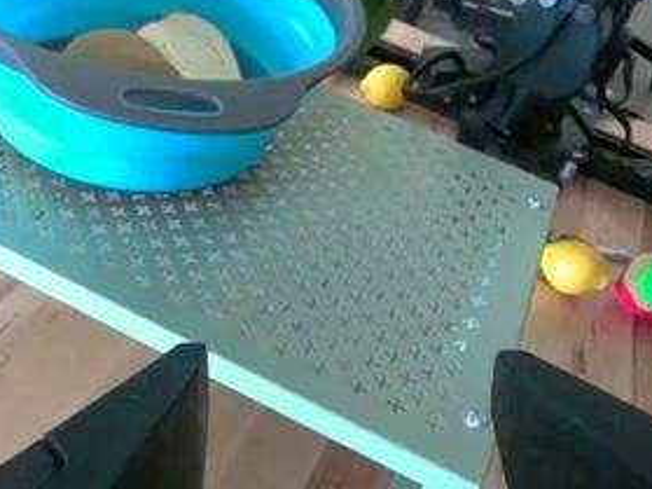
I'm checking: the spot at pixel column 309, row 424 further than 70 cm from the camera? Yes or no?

No

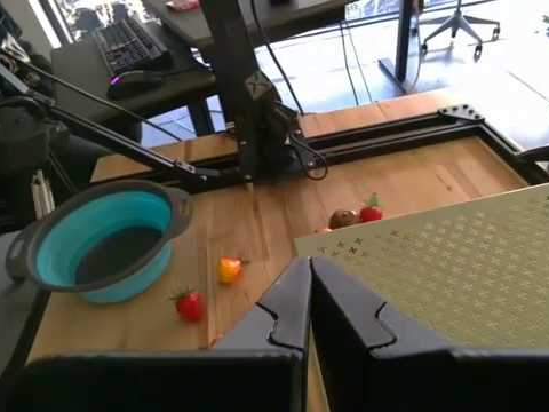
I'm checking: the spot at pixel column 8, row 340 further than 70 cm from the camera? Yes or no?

Yes

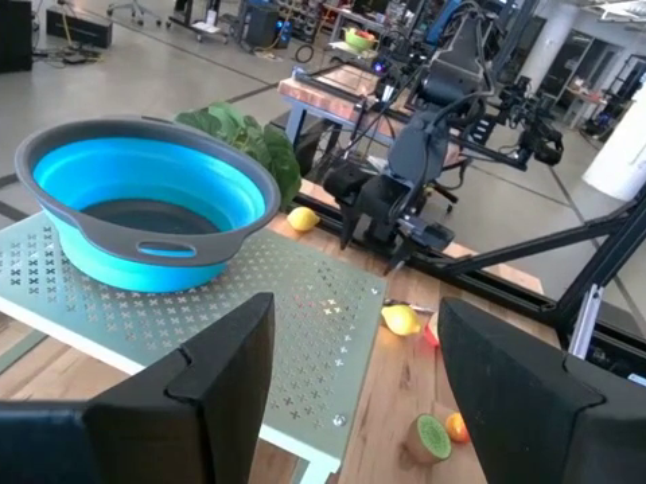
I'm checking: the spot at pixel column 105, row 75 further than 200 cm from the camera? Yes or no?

Yes

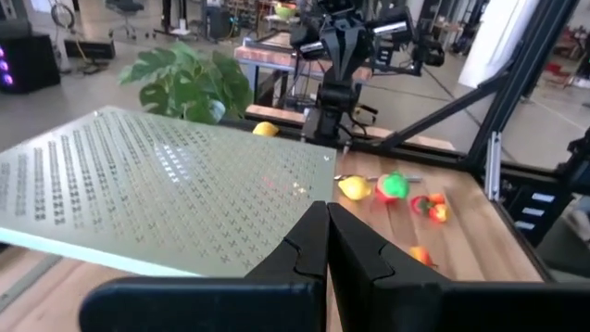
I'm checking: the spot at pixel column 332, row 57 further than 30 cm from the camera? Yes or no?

Yes

